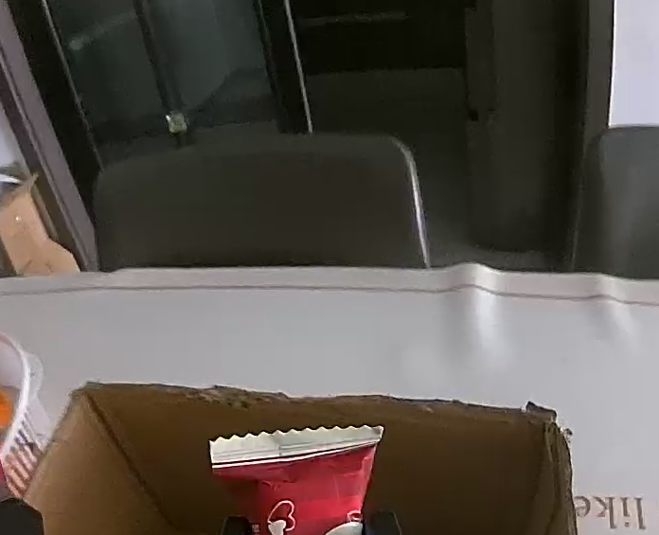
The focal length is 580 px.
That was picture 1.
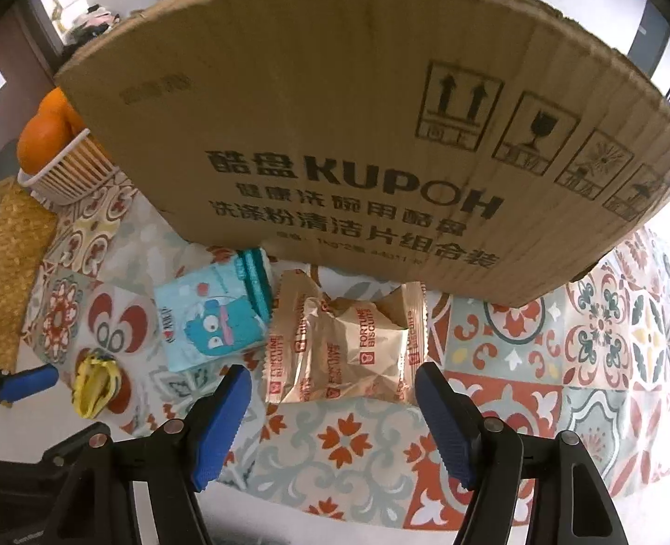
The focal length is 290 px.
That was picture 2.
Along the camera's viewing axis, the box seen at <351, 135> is seven centimetres out.
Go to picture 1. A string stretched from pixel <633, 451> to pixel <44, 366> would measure fifty-four centimetres.
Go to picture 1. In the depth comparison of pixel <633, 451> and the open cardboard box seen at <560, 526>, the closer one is the open cardboard box seen at <560, 526>.
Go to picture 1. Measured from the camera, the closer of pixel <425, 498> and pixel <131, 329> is pixel <425, 498>.
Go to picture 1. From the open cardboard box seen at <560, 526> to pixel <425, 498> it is nine centimetres.
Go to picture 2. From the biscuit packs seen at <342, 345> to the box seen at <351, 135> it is nine centimetres.
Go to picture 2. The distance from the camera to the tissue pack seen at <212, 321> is fourteen centimetres.
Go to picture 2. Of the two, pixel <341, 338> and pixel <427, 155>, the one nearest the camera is pixel <427, 155>.
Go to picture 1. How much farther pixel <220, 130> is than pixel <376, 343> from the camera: one hundred eight centimetres.
